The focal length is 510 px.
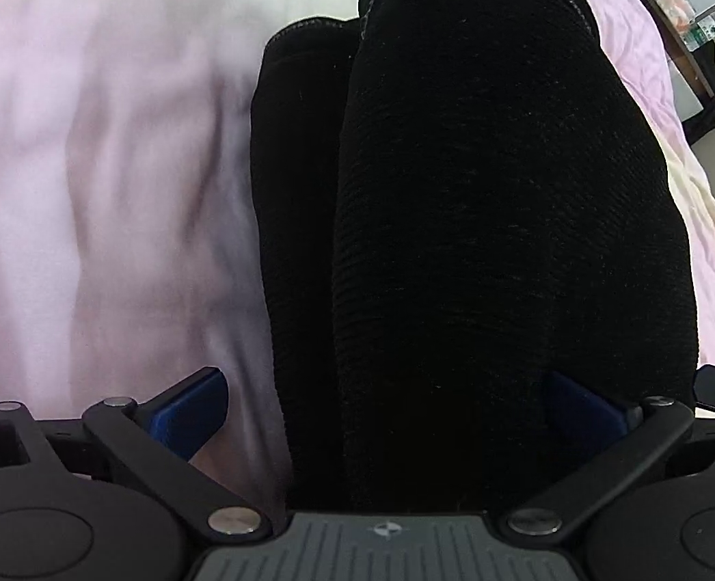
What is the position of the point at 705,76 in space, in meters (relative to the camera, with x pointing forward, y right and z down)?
(1.082, 0.930, -0.565)

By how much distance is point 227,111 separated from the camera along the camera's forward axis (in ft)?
0.644

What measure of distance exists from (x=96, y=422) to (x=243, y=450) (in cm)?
7.3

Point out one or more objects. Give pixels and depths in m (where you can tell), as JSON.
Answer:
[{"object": "plastic water bottle", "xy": [712, 28]}, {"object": "pink bedsheet", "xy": [42, 103], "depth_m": 0.139}]

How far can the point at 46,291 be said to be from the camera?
0.126 m

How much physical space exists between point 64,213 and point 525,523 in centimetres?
14.2

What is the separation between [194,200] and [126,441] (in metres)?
0.108

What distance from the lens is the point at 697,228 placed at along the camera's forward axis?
59.6 cm

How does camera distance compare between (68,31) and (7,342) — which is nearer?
(7,342)

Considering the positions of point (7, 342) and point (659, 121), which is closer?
point (7, 342)

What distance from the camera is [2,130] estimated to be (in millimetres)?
126

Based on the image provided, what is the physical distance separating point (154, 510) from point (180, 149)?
14.2 cm

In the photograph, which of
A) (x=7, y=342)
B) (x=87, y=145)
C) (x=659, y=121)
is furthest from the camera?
(x=659, y=121)

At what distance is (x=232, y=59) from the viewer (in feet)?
0.676

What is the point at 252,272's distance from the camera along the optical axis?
181 mm

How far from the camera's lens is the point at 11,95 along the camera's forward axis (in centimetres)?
13.0

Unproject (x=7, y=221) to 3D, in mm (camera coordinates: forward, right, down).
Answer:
(122, -99, -17)

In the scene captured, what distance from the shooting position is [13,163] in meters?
0.127
